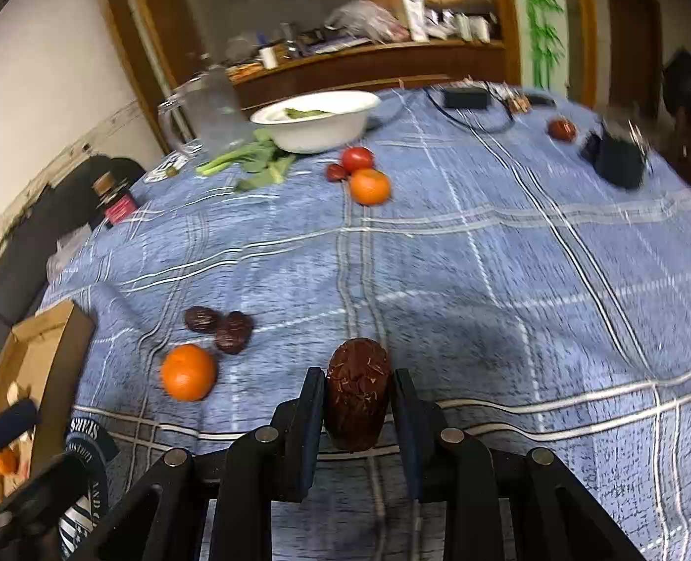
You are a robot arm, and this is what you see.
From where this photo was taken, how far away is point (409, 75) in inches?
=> 27.7 inches
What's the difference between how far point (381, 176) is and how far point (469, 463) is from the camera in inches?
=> 6.7 inches
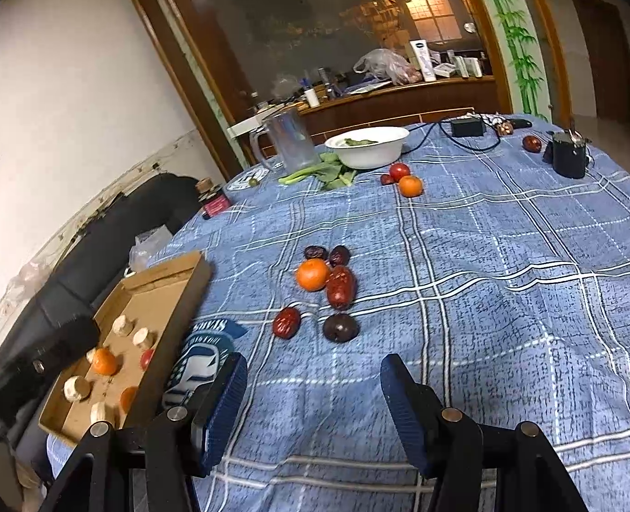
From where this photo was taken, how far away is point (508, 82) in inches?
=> 27.1 inches
